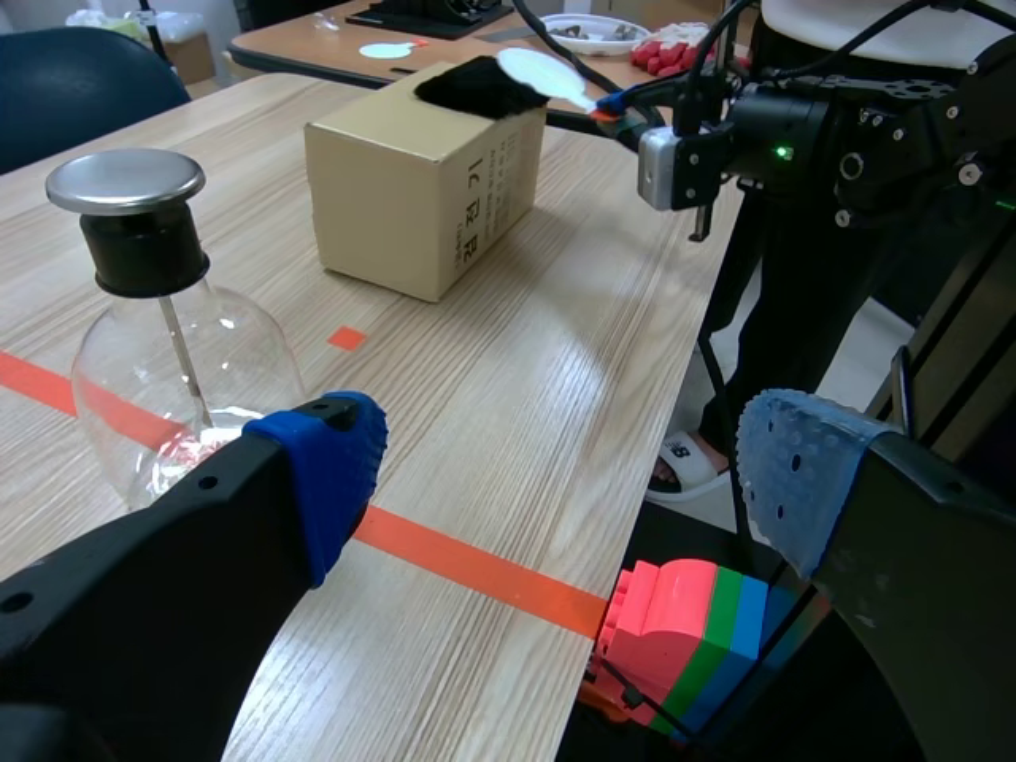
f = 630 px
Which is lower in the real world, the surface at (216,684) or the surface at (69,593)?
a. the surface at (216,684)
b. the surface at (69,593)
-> a
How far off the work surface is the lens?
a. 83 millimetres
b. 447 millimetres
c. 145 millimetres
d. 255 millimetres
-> d
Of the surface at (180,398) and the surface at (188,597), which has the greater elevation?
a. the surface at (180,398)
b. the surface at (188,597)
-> b
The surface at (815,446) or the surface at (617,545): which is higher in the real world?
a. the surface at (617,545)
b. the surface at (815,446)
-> b
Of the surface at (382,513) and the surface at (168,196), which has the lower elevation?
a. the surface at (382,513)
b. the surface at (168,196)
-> a
